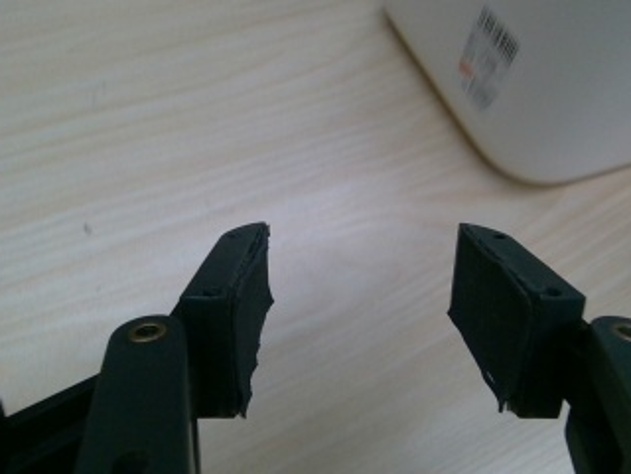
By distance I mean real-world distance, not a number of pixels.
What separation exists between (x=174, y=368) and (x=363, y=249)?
12.7 centimetres

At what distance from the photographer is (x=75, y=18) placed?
0.247m

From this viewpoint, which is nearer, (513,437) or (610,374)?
(610,374)

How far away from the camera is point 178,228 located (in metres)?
0.184

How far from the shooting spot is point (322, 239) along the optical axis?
0.183 metres

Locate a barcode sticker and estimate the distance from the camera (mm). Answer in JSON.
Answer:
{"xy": [486, 58], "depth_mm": 165}

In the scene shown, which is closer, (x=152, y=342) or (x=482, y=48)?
(x=152, y=342)

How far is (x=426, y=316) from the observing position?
0.168 m

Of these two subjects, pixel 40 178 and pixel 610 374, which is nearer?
pixel 610 374

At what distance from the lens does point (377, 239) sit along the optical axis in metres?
0.184

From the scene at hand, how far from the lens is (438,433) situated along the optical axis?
5.82 inches

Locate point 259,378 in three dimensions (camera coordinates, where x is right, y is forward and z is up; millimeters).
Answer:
(-20, 155, -51)

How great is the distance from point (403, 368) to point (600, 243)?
108 mm

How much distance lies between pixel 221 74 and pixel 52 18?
109 mm

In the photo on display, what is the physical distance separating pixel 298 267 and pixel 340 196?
0.040 metres

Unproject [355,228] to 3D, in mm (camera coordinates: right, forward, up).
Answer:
(18, 186, 4)

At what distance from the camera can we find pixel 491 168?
0.202 metres

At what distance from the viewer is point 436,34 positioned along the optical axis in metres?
0.187
